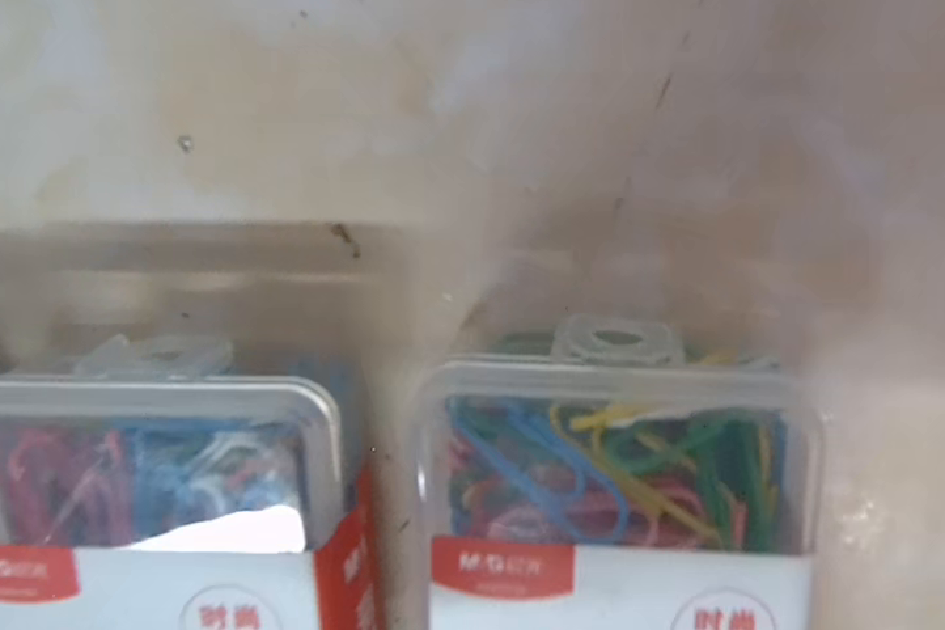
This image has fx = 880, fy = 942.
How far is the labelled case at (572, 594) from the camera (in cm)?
11.0
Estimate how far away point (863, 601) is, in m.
0.138
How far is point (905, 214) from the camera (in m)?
0.122
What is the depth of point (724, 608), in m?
0.111
